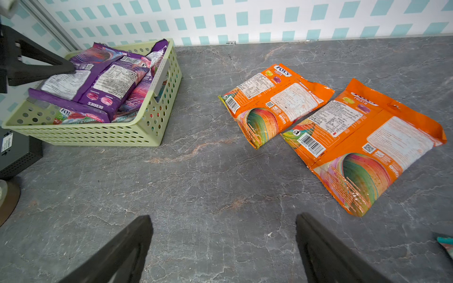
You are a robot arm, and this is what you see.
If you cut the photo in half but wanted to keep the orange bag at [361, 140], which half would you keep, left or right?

right

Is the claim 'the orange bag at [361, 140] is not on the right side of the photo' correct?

no

